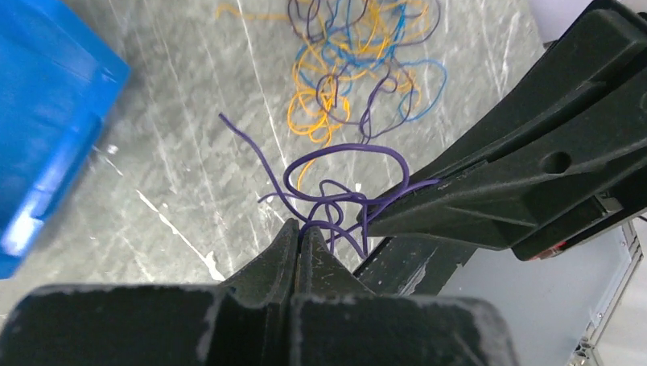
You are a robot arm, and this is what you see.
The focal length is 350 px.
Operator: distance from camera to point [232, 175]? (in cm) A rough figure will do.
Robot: Roughly 33 cm from the viewpoint.
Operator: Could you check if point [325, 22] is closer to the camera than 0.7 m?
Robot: yes
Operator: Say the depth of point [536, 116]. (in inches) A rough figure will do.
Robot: Point [536, 116] sits about 5 in away.
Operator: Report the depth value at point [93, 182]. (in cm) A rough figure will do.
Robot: Its depth is about 27 cm.
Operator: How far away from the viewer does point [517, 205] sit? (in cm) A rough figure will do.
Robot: It's about 16 cm away.
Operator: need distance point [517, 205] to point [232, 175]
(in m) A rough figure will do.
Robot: It comes to 0.24 m.
